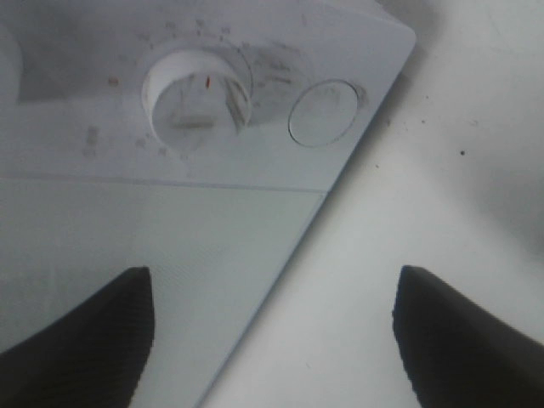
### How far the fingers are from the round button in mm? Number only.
100

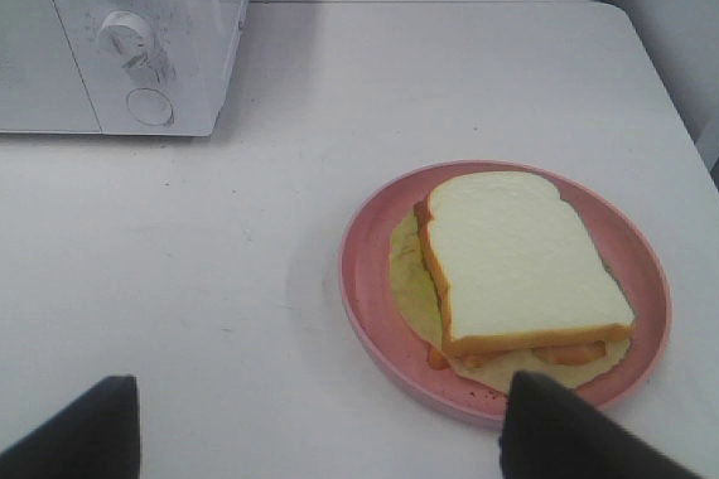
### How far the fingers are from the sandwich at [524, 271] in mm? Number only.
291

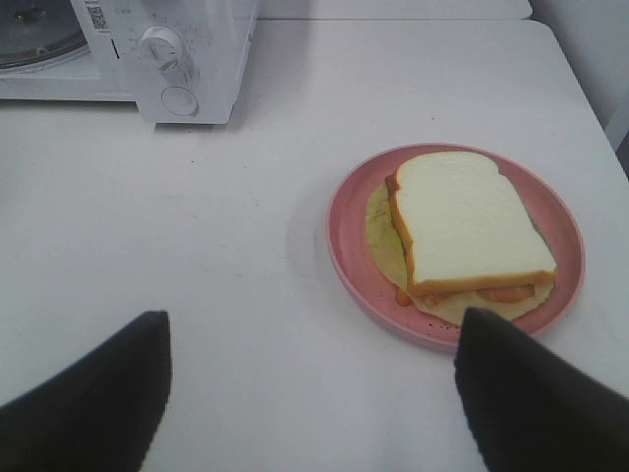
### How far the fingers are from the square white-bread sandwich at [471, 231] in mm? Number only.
291

